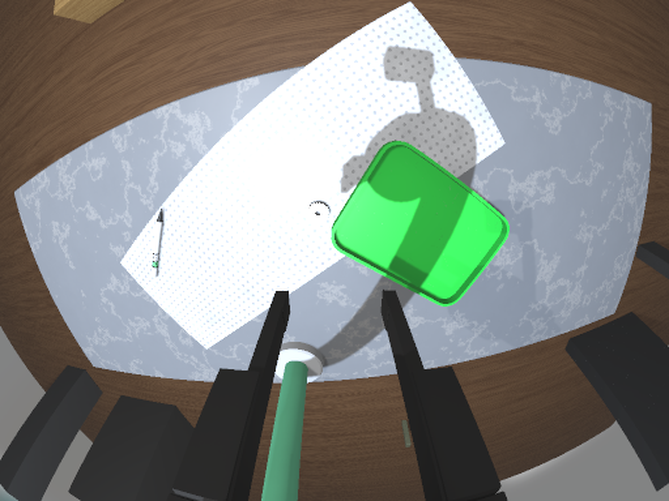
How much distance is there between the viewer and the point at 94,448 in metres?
1.172

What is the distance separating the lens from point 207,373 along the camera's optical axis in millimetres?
491

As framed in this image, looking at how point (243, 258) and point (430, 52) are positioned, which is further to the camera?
point (243, 258)

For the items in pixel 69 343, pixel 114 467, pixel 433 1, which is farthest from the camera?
pixel 69 343

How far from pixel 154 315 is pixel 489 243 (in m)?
0.575

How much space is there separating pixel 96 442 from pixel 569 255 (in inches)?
111.24

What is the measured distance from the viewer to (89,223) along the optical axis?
14.16 inches

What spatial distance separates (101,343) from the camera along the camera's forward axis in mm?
482

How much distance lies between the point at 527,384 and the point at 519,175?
2.038 m

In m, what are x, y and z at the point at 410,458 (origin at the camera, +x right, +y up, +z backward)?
(0.689, -1.880, -1.973)

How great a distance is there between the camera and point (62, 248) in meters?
0.380

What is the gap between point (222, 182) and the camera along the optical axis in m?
0.337

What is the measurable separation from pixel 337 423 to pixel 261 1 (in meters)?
2.337

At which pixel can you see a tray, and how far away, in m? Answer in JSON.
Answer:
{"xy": [418, 225], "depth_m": 0.357}

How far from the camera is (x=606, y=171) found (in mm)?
311

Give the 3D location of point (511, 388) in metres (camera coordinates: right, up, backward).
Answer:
(1.283, -0.999, -1.576)

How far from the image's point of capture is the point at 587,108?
273 millimetres

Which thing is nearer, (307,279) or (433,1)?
(307,279)

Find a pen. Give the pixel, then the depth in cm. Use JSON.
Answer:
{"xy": [157, 245], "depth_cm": 36.5}

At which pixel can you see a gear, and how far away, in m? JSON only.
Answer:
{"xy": [320, 209], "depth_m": 0.342}
